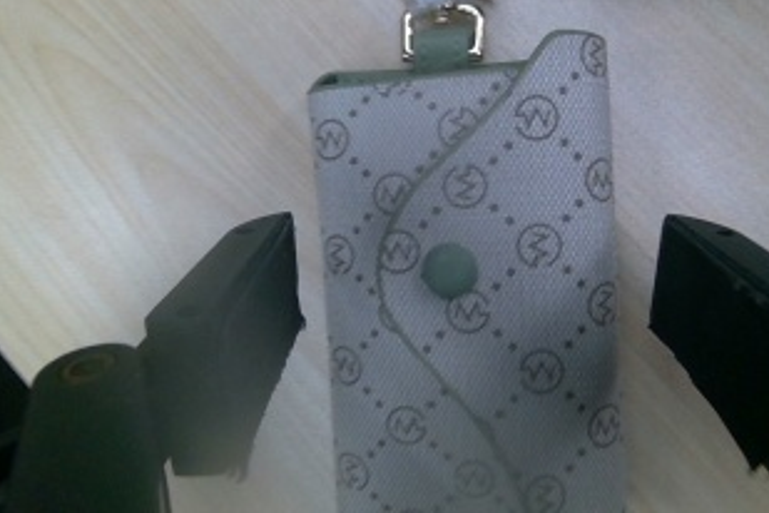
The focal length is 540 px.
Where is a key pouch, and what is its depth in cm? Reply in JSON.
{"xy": [461, 163], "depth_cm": 10.3}
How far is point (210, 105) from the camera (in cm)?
14.0
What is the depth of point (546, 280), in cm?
10.4
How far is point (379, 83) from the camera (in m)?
0.113
